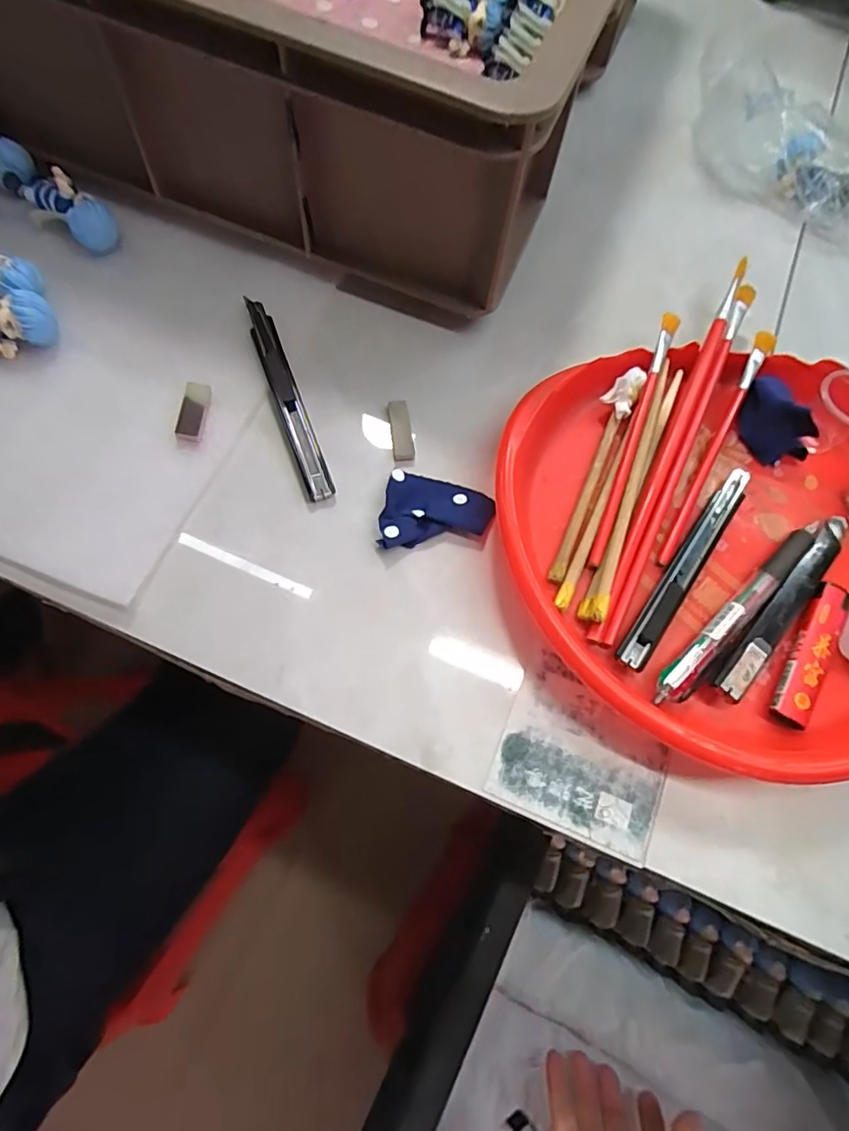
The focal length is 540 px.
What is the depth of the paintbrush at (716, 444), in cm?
31.3
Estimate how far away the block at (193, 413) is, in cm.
30.8
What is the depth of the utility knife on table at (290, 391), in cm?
31.6
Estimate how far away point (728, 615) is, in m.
0.274
